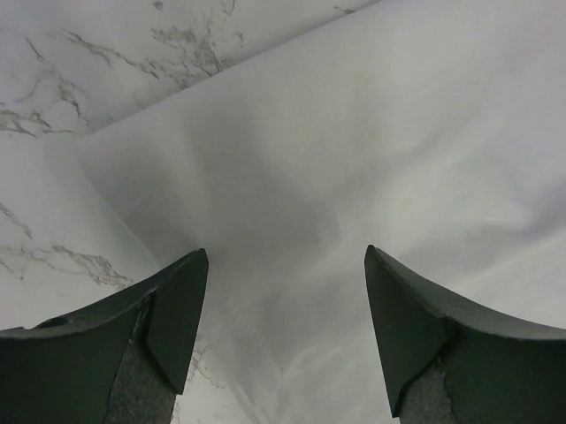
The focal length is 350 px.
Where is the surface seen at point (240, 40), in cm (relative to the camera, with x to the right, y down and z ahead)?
(-1.8, -6.8, 13.4)

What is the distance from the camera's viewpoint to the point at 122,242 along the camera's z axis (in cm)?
14.8

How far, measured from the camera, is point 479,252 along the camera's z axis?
19.5 centimetres

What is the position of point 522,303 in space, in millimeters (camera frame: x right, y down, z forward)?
(148, 57, 217)

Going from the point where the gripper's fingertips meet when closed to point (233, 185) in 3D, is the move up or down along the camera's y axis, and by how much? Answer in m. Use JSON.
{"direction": "up", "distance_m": 0.031}

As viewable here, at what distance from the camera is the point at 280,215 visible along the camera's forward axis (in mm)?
161

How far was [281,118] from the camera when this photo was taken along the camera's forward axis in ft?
0.483

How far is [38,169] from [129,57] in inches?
2.18

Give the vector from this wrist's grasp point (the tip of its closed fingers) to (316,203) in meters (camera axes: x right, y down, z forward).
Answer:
(0.015, -0.023, 0.014)

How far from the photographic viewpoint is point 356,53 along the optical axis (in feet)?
0.479

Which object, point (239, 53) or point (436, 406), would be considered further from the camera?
point (239, 53)

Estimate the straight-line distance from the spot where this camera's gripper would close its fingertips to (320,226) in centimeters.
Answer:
2.8

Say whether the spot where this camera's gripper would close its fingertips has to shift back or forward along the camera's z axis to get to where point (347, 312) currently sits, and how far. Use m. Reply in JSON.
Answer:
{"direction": "forward", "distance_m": 0.038}

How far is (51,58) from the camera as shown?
122 millimetres

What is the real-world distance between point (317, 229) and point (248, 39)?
0.287 ft

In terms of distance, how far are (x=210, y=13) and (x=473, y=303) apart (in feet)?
0.430

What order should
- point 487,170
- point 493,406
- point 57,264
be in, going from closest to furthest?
point 493,406
point 57,264
point 487,170

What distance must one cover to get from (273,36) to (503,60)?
0.111 meters

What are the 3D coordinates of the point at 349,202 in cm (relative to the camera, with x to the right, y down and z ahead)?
(3.0, -0.5, 16.7)

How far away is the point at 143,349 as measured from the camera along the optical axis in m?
0.085

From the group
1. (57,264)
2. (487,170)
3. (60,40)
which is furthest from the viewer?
(487,170)

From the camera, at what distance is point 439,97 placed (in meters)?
0.161

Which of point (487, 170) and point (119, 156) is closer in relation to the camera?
point (119, 156)

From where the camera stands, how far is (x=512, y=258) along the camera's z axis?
20.3cm

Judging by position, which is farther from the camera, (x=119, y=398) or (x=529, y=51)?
(x=529, y=51)

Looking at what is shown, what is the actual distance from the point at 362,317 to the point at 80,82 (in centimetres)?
17.0

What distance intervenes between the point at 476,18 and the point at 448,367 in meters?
0.153
